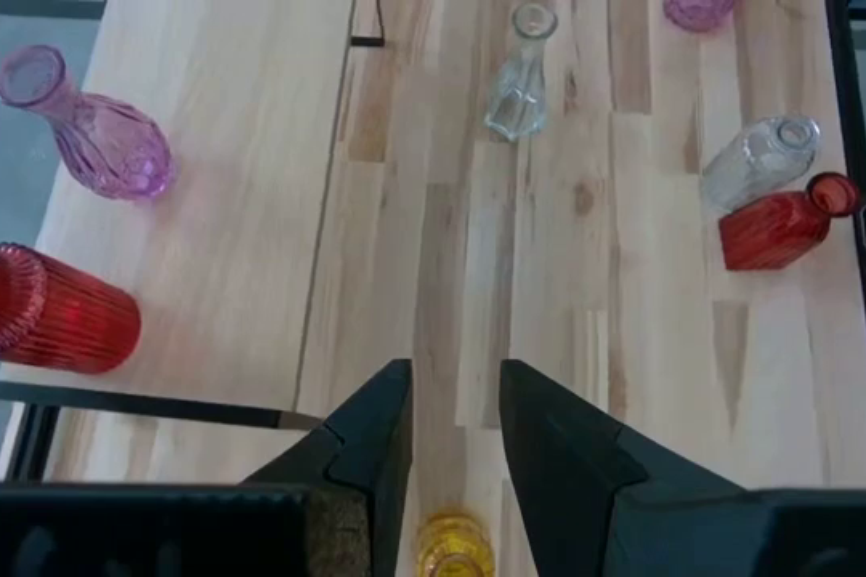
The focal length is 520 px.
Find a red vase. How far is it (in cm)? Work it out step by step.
Pixel: (24, 311)
Edges: (8, 361), (26, 247)
Apparent size = √((26 - 8)² + (361 - 247)²) = 115 px
Actual size ≈ 5.8 cm
Depth = focal length × actual size / apparent size = 520 × 5.8 / 115 = 26.2 cm
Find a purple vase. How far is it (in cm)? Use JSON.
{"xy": [111, 141], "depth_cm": 30.6}
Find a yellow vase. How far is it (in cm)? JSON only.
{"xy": [456, 553], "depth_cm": 33.6}
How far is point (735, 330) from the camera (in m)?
0.46
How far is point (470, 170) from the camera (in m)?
0.52
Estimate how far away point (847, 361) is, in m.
0.45
